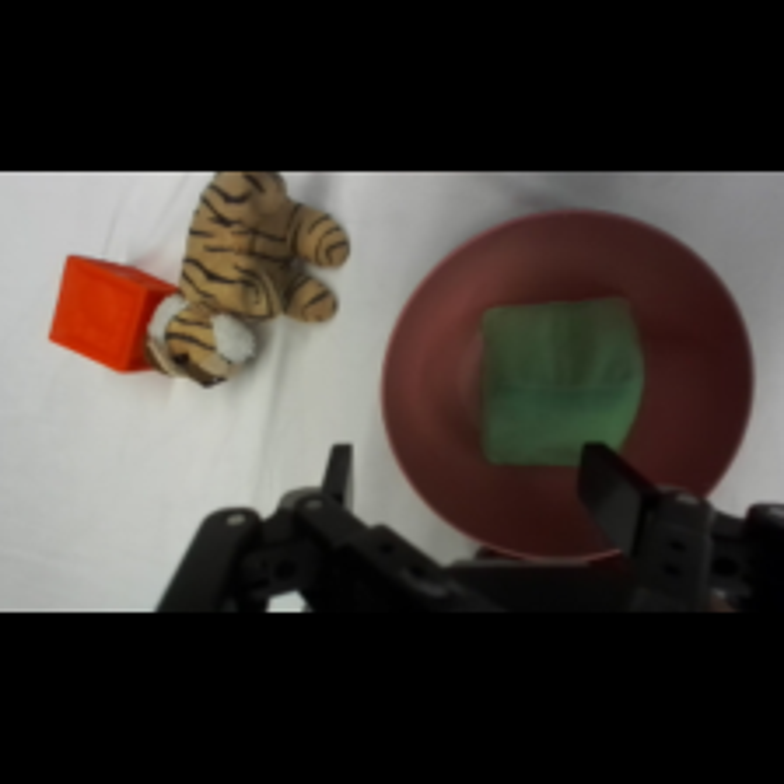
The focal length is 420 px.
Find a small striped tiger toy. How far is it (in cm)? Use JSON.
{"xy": [246, 239], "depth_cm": 23.4}
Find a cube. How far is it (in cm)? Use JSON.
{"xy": [103, 309], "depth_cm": 26.1}
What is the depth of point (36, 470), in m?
0.34
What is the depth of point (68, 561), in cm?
35.1
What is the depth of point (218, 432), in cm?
31.3
